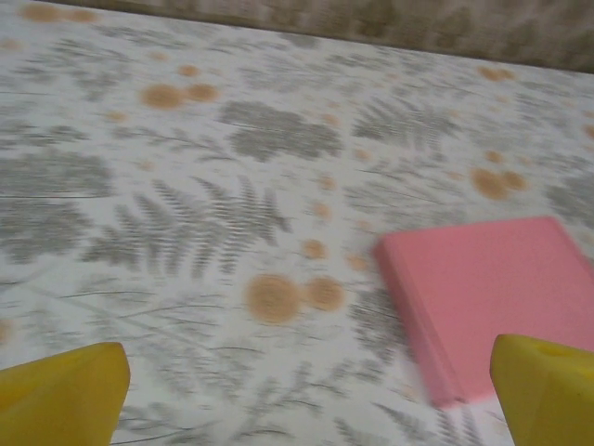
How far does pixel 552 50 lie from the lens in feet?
2.17

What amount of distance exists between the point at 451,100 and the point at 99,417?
53.1 centimetres

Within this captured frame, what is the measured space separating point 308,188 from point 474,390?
208mm

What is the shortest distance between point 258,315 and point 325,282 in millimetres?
61

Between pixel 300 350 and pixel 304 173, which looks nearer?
pixel 300 350

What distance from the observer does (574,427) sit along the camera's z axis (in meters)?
0.07

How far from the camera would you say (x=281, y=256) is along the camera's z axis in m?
0.29

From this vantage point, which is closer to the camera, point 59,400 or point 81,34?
point 59,400

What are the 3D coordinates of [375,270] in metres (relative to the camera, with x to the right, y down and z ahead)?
(0.064, 0.040, 0.306)

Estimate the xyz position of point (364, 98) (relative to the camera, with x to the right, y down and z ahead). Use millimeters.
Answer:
(80, -155, 449)

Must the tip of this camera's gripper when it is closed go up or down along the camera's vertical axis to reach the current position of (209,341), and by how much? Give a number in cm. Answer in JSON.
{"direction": "down", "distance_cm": 4.5}

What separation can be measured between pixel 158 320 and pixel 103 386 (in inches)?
6.54

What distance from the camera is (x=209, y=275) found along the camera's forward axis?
269mm

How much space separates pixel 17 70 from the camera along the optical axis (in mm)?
340

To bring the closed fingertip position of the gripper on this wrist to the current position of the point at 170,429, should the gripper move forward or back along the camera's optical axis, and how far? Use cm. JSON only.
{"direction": "forward", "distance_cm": 11.5}

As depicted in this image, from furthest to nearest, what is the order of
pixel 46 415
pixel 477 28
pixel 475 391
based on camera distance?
pixel 477 28 → pixel 475 391 → pixel 46 415

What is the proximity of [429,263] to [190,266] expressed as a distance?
186mm

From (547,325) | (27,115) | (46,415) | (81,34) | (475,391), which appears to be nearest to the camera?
(46,415)

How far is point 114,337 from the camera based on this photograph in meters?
0.23

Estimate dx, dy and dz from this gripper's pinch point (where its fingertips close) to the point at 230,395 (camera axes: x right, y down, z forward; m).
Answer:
(-0.046, 0.074, 0.132)

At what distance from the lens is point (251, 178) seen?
1.089ft

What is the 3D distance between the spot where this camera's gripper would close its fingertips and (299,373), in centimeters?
16.4

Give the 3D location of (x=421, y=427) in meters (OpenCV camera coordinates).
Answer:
(0.082, 0.138, 0.242)

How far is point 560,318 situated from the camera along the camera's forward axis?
287 mm

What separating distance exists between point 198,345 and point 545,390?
0.682 ft

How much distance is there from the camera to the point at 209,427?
0.700 ft

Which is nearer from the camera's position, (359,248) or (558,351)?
(558,351)
